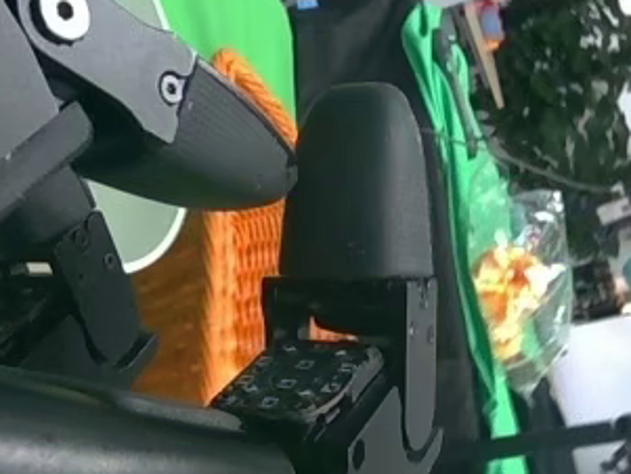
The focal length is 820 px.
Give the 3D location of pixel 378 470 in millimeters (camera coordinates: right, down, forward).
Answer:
(11, 40, 139)

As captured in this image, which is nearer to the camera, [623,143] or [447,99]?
[447,99]

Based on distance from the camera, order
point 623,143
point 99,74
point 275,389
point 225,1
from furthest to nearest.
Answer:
point 623,143, point 225,1, point 275,389, point 99,74

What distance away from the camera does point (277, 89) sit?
30.09 inches

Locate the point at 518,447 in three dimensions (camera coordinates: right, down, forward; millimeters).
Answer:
(211, 219, 840)

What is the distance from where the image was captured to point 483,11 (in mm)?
3041

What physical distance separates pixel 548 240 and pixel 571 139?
125.42 inches

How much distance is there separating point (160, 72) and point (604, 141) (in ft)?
13.62

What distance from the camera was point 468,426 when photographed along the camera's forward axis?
0.91 m

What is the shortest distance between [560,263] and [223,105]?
36.93 inches

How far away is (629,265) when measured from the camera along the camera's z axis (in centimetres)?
150.9

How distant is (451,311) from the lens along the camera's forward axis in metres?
0.97

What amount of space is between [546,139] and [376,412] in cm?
410.1

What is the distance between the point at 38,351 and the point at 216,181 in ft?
0.15

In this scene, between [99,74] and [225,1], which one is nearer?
[99,74]

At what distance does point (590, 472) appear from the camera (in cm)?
146.3

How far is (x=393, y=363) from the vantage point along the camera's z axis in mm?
150

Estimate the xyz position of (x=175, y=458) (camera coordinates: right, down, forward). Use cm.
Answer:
(-1.5, 2.4, 8.7)

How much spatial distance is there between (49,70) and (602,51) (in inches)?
174.05

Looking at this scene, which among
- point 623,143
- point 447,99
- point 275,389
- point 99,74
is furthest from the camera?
point 623,143

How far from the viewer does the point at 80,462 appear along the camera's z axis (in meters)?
0.08

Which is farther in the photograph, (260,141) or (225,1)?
(225,1)

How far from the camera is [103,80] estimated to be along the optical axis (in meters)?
0.11
